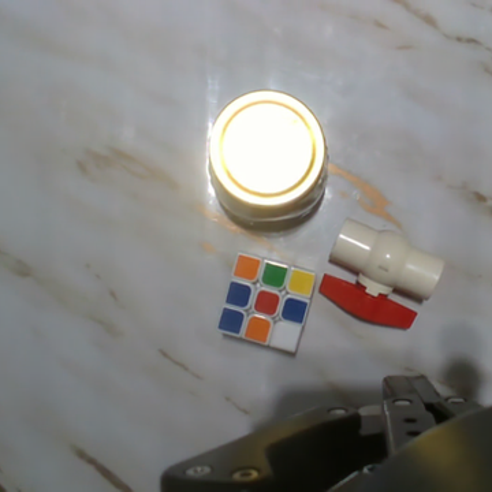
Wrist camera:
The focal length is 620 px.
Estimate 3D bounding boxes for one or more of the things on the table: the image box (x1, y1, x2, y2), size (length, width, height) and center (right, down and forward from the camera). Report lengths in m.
- jar with gold lid: [209, 90, 328, 226]; [0.076, 0.069, 0.091]; [0.016, -0.054, 0.416] m
- white pvc ball valve: [329, 220, 444, 299]; [0.074, 0.043, 0.036]; [0.098, 0.012, 0.437] m

